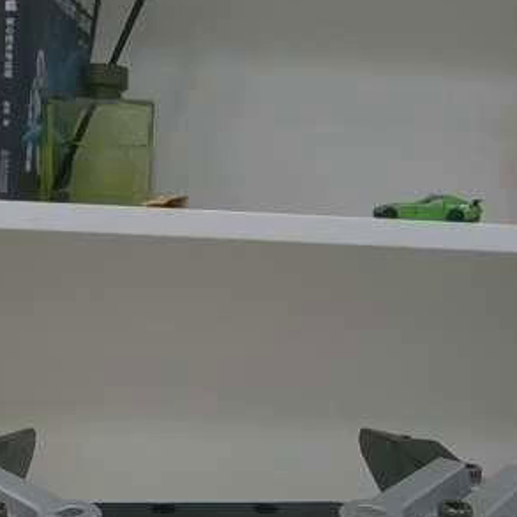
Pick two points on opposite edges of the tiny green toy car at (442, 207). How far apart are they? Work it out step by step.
Actual size ≈ 7.3 cm
Opposite edges: (382, 205), (480, 209)
Apparent size = √((480 − 382)² + (209 − 205)²) = 98 px
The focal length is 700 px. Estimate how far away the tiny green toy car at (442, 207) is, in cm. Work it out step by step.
Depth = focal length × actual size / apparent size = 700 × 7.3 / 98 = 52.1 cm
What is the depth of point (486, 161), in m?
0.69
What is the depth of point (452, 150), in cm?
69.4
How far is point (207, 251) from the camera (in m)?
0.66
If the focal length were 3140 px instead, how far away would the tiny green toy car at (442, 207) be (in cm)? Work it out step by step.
Depth = focal length × actual size / apparent size = 3140 × 7.3 / 98 = 233.9 cm
